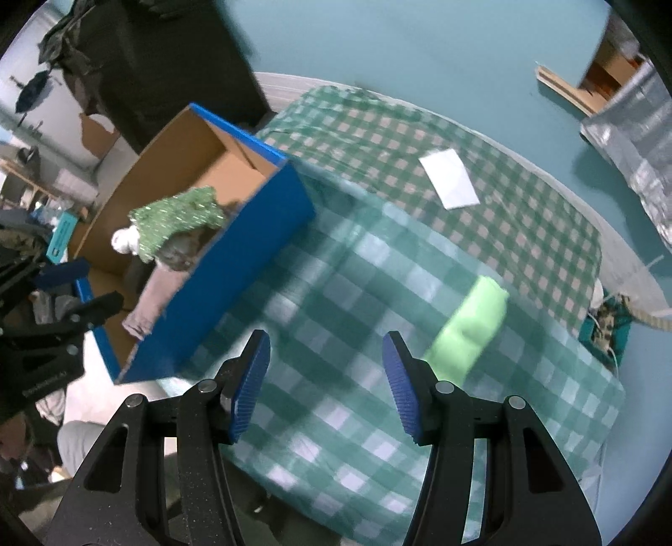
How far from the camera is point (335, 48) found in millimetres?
580

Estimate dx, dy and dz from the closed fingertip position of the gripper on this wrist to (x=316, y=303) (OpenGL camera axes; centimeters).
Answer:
(-1.1, 0.2, -16.3)

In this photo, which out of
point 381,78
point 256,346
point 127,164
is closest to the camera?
point 256,346

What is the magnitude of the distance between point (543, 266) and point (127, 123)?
1.47 meters

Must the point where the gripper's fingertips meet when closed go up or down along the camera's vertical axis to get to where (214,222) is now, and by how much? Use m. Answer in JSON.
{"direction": "up", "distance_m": 0.086}

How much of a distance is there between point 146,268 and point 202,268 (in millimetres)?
171

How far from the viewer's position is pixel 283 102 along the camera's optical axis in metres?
0.99

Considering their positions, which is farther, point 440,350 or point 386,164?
point 386,164

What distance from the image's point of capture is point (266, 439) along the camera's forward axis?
0.26m

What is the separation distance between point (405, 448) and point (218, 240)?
293 millimetres

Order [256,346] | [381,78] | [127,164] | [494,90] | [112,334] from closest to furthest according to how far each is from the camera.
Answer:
[256,346] → [112,334] → [494,90] → [381,78] → [127,164]

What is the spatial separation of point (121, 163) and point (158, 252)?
2319mm

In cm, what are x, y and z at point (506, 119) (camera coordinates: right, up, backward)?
(49.5, 41.6, -48.6)

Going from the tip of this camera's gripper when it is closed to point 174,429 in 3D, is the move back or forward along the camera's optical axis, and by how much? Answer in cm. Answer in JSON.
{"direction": "back", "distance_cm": 6.6}

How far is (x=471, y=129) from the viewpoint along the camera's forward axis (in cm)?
60.6

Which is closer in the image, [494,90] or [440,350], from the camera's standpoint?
[440,350]

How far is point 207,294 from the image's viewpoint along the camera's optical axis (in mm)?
246

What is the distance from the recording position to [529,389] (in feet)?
0.71

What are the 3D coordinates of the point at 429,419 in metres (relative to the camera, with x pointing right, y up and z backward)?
(0.032, -0.045, -0.066)

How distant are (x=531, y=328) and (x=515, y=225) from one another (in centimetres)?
48.9

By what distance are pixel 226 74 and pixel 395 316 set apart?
1.06 m

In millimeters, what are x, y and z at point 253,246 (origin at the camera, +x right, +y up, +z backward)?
(-74, 26, -260)

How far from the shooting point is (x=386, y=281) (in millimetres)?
284

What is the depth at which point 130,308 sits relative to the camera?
324 mm

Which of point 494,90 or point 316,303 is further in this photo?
point 494,90

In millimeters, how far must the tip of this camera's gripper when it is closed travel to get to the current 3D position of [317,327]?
159

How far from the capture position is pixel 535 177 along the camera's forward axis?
555mm
